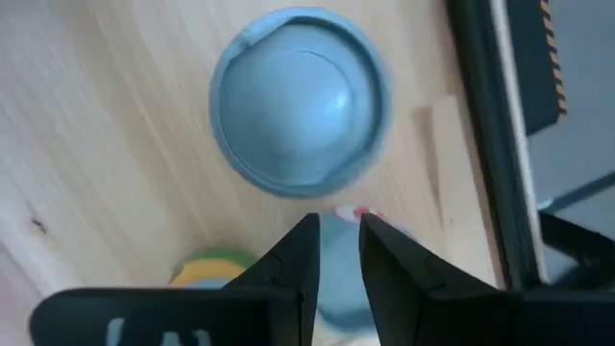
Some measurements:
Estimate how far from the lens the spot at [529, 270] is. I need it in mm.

Looks like 270 millimeters.

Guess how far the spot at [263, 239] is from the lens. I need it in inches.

Approximately 7.2 inches.

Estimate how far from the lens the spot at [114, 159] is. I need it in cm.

About 15.7 centimeters from the camera.

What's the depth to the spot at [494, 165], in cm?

Estimated at 24.6 centimeters.

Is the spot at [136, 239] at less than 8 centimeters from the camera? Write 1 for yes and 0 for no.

0

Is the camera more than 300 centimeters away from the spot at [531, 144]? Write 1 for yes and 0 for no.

0

